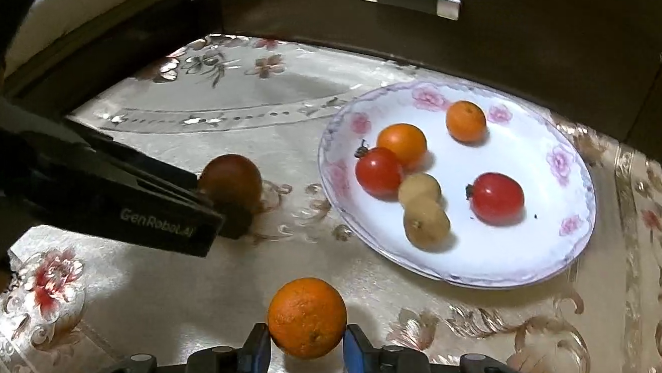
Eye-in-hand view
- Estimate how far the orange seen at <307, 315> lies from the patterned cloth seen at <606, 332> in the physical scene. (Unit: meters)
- 0.181 meters
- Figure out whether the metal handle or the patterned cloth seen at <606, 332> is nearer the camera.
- the patterned cloth
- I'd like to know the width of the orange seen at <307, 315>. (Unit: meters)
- 0.030 meters
